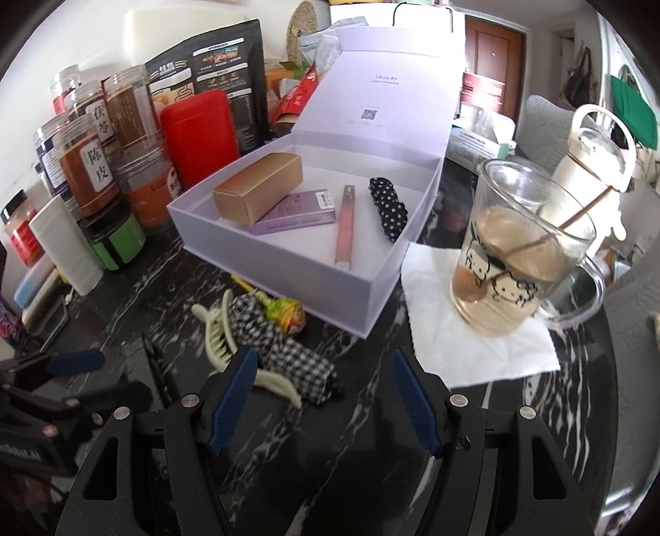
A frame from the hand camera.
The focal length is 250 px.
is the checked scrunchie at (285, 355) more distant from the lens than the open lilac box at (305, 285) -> Nope
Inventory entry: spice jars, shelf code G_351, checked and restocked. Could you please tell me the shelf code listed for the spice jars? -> G_351
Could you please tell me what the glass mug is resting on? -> The glass mug is resting on a white napkin.
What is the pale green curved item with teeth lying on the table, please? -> A hair claw clip
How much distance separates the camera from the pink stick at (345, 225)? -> 23.5 centimeters
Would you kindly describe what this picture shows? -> A robot gripper's view of a dark marbled table holding an open box with small items inside, a glass mug with a drink, hair accessories and a cluster of jars.
